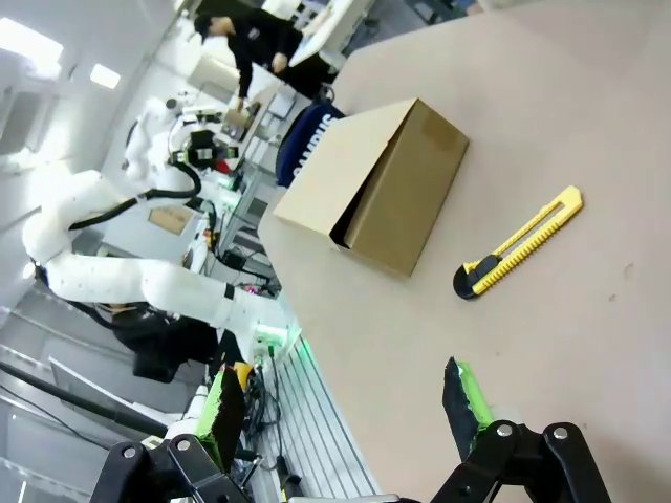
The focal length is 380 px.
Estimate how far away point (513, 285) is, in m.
0.303
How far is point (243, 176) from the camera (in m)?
2.483
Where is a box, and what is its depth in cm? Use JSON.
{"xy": [369, 191], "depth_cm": 39.8}
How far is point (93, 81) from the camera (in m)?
3.184
